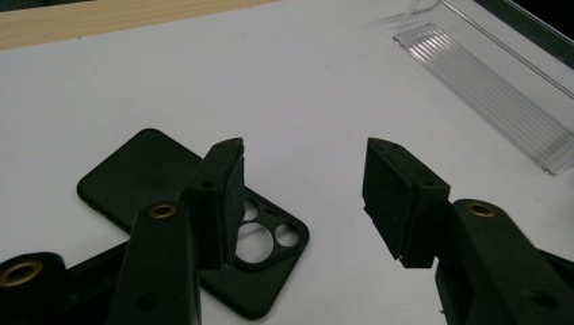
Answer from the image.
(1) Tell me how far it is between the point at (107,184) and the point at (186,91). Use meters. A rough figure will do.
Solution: 0.12 m.
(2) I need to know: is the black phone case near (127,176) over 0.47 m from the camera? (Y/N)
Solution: N.
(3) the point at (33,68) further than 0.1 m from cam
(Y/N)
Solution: Y.
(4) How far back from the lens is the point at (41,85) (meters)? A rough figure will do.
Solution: 0.26 m.
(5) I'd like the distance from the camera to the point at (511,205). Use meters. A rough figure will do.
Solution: 0.28 m.
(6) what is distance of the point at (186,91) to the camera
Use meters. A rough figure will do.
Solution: 0.28 m.
